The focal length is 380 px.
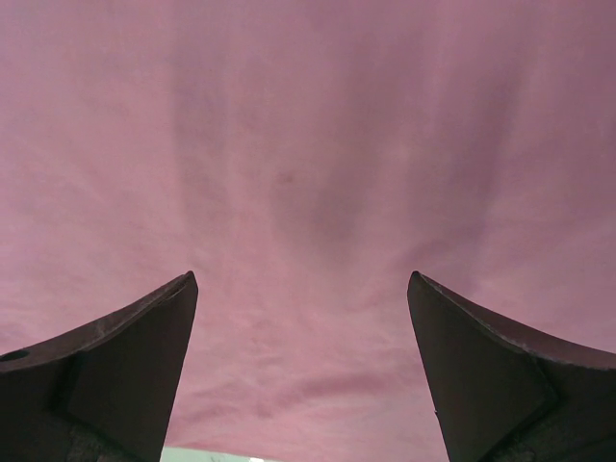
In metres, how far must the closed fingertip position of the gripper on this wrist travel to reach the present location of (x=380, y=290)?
0.064

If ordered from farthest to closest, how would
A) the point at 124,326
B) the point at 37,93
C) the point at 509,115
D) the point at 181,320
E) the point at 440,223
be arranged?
the point at 37,93, the point at 440,223, the point at 509,115, the point at 181,320, the point at 124,326

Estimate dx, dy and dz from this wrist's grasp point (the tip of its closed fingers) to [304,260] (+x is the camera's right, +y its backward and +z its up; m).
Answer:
(0.001, -0.051, 0.006)

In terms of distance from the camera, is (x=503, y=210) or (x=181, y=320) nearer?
(x=181, y=320)

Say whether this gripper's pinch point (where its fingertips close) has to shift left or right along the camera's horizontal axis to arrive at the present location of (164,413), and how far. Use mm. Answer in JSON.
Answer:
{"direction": "left", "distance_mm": 42}

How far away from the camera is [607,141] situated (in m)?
0.153

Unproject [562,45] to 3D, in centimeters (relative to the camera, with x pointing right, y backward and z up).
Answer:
(10.0, -14.6, 7.3)

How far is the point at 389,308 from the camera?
0.654 feet

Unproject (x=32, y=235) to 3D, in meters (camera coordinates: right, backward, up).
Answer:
(-0.173, -0.235, -0.002)

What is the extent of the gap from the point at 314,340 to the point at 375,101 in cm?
13.2

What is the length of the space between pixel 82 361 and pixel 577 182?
0.189m

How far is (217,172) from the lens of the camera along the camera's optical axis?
0.637 feet

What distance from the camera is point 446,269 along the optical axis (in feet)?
0.609

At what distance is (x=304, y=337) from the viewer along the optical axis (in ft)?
0.712

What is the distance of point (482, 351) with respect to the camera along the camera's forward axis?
0.088 m

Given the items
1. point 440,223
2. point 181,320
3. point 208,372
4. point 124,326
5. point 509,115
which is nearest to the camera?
point 124,326

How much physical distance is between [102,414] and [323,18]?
6.36 inches

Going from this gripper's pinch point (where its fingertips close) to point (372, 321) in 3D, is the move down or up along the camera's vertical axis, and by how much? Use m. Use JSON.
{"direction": "down", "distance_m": 0.028}

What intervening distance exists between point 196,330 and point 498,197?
18.4 centimetres

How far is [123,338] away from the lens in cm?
9.1

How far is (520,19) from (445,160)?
0.196 feet

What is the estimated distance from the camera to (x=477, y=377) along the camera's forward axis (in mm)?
91

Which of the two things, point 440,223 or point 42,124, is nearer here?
point 440,223

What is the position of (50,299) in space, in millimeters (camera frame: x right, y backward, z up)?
(-172, -251, -46)

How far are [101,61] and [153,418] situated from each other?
171 millimetres

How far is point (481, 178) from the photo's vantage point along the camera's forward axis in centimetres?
16.8

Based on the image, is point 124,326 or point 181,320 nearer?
point 124,326
